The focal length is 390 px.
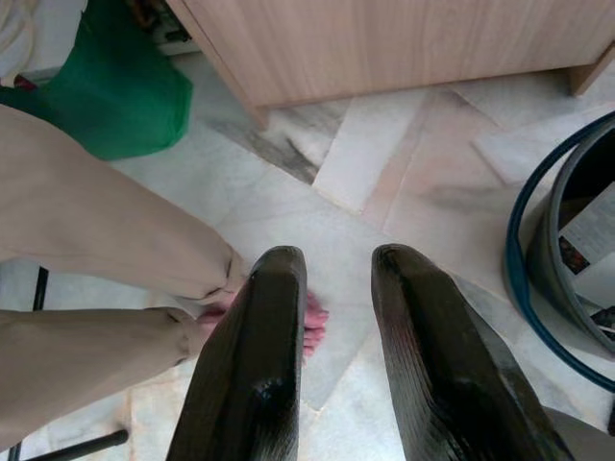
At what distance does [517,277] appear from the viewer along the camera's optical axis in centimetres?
45.9

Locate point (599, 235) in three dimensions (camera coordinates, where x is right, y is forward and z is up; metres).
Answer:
(0.347, 0.468, -0.006)

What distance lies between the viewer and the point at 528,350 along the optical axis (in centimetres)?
60.4

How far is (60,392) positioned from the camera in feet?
1.222

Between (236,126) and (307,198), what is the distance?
22.2cm

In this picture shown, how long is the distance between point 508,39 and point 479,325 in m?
0.588

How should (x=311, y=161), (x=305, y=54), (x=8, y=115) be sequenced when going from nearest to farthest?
1. (x=8, y=115)
2. (x=305, y=54)
3. (x=311, y=161)

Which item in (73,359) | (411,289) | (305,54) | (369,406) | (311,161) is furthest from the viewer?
(311,161)

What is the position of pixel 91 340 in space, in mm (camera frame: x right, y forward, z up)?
(-235, 417, -118)

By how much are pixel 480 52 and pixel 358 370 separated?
1.703 feet

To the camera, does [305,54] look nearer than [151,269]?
No

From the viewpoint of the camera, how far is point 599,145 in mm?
427

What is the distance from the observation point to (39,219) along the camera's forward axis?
26.9 cm

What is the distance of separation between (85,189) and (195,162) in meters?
0.526

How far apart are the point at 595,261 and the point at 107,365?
0.584 metres

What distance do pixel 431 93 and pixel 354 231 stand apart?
296 mm

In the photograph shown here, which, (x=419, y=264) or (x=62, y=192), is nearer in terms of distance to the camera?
(x=419, y=264)

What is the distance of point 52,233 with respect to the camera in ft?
0.931

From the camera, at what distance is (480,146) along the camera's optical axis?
68.7cm

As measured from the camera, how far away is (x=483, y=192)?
672 mm

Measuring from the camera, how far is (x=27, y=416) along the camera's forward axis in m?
0.344

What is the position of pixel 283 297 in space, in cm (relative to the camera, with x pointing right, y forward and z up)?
(-0.5, 7.0, -1.2)

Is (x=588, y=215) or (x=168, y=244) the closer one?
(x=168, y=244)
